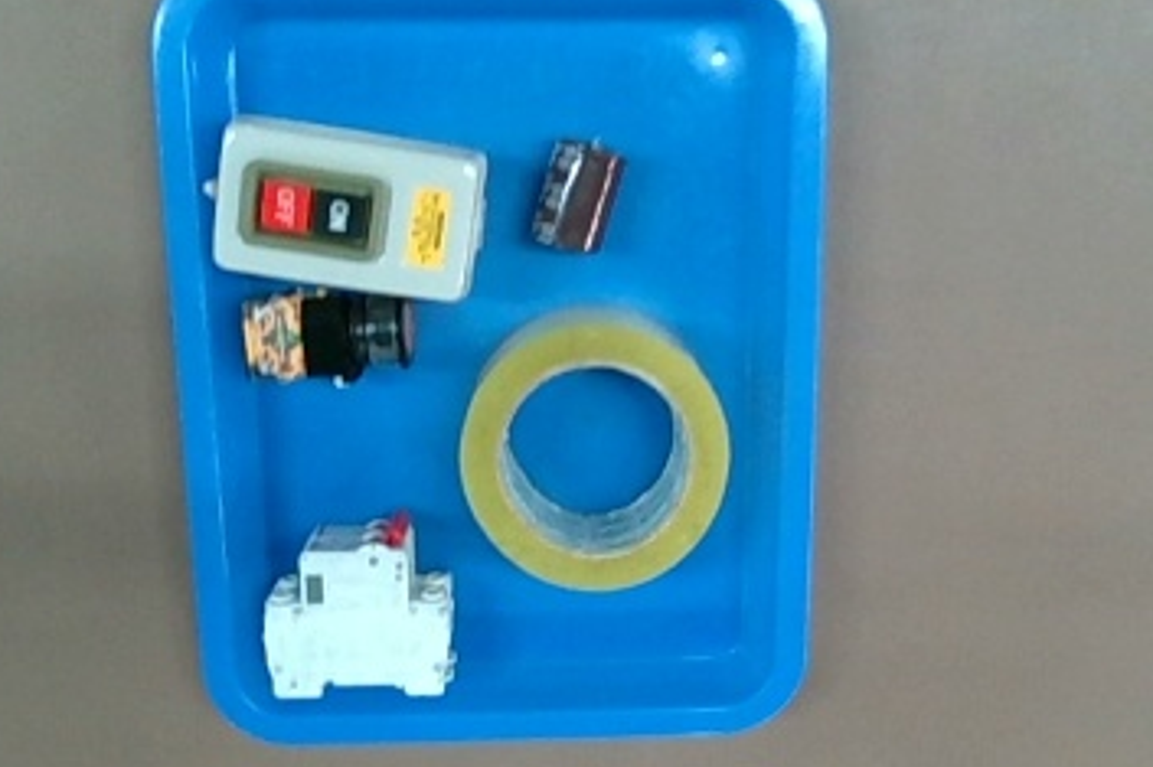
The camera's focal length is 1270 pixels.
**Question:** I'd like to know the width of the tape located at [589, 549]. Reply in plain English.
**Answer:** The width across the tape located at [589, 549] works out to 4.3 in.

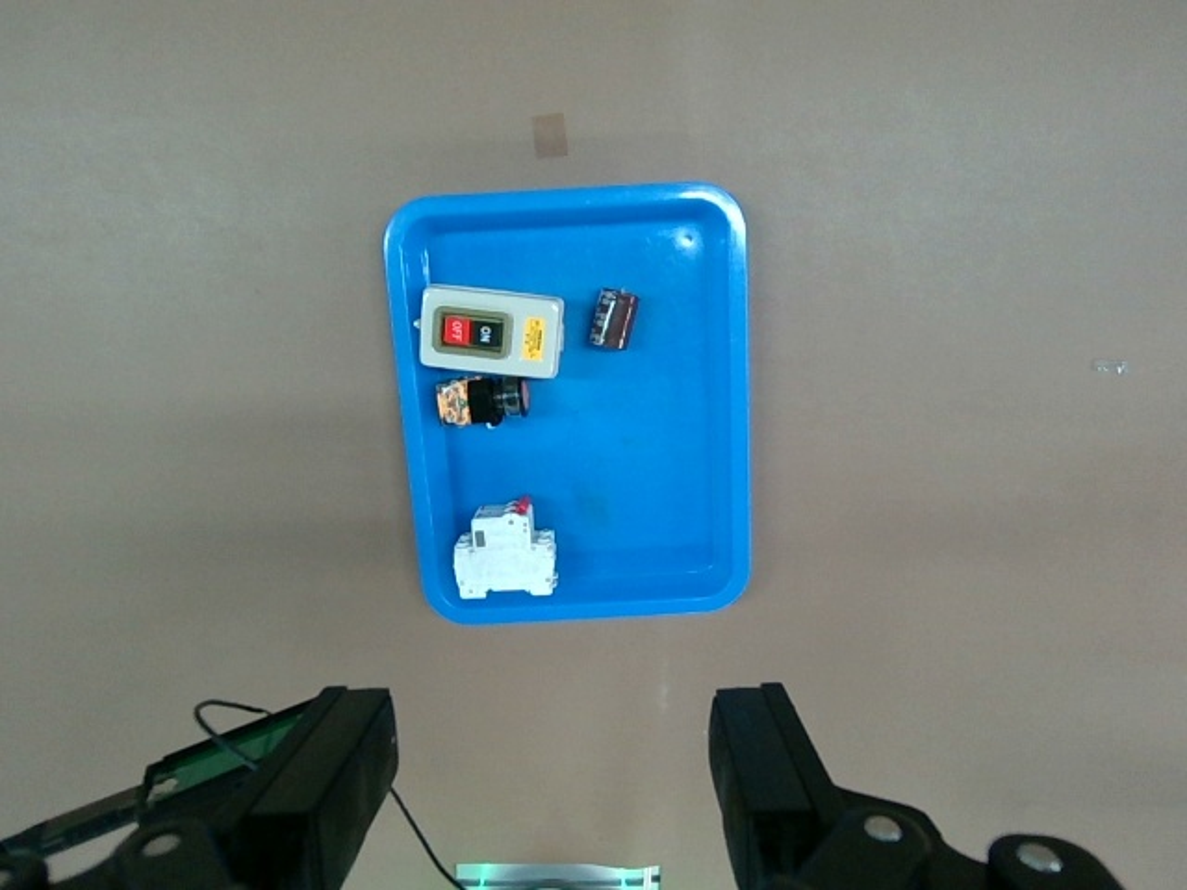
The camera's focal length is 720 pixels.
**Question:** I'd like to know the width of the blue tray located at [627, 455]. Reply in plain English.
**Answer:** The width across the blue tray located at [627, 455] works out to 10.3 in.

